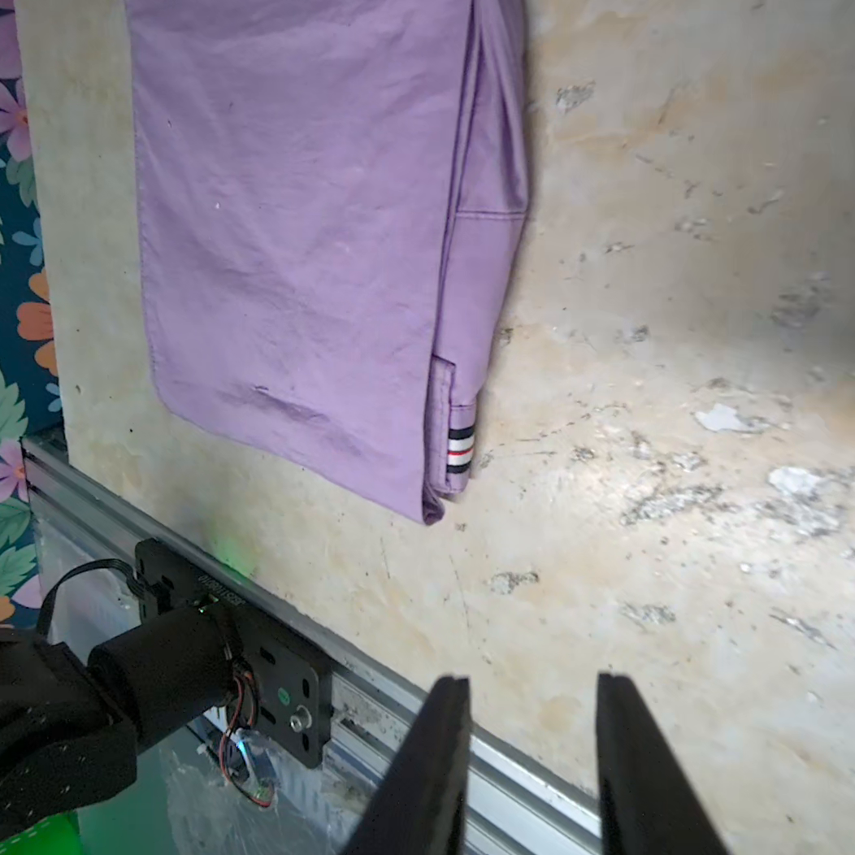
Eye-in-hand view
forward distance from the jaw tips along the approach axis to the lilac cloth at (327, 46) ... 19.6 centimeters
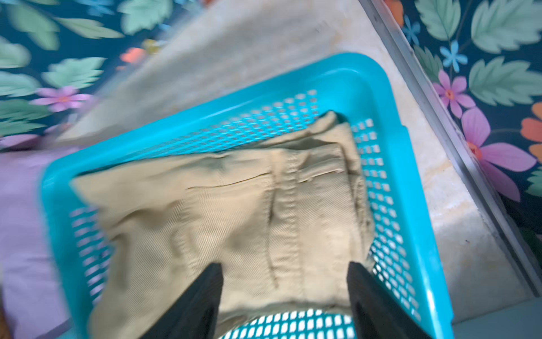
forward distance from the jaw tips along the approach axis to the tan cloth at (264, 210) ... 11.1 centimeters
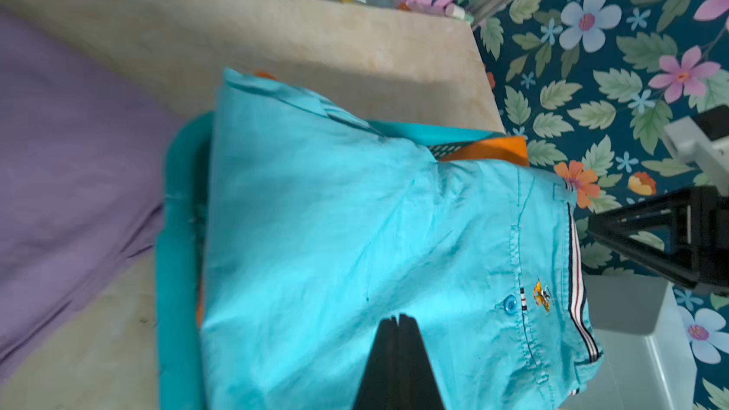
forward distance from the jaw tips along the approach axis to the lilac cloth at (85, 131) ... 12.6 centimeters
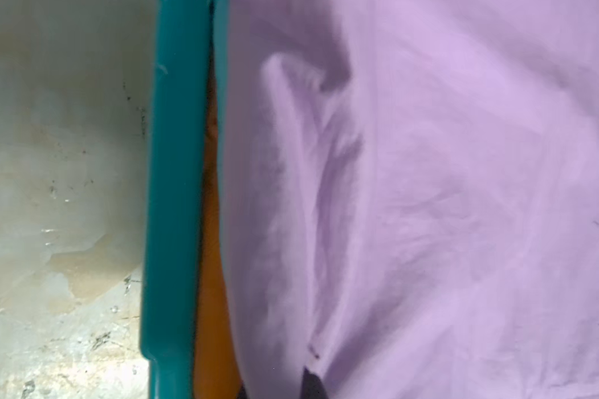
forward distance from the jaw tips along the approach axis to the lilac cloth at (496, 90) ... 9.5 centimeters
